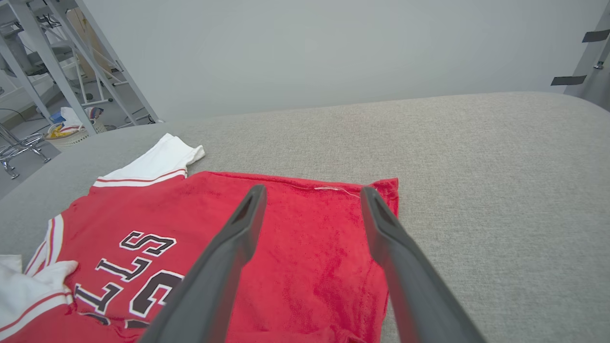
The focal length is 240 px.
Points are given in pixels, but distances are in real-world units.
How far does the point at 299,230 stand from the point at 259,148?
16.6cm

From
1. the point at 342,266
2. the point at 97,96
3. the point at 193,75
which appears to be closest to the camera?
the point at 342,266

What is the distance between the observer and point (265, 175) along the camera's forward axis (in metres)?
0.290

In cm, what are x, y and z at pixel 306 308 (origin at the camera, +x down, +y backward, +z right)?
(10.6, -18.3, 0.1)

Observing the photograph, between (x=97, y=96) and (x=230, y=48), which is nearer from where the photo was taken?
(x=230, y=48)

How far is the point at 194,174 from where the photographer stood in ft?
1.022

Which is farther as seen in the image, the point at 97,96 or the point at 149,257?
the point at 97,96

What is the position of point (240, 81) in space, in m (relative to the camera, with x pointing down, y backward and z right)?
(-0.256, -0.669, -0.182)

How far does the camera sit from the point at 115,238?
10.73 inches

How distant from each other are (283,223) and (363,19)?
48.7cm

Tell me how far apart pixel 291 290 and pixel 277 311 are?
1.9 cm

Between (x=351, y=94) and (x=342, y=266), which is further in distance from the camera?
(x=351, y=94)

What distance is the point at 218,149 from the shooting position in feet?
1.235

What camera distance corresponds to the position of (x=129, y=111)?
1397 mm

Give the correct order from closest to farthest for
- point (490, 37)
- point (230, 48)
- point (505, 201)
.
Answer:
point (505, 201), point (490, 37), point (230, 48)

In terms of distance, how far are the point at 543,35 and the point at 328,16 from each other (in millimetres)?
446

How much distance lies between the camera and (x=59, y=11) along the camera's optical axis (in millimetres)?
1042

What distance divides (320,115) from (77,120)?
5.418ft

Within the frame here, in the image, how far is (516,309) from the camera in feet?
0.531

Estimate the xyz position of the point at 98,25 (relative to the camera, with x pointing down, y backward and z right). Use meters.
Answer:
(-0.410, -0.632, -0.580)

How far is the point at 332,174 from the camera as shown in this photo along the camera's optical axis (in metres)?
0.286

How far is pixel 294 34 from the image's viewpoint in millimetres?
553

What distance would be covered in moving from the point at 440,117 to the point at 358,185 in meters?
0.193
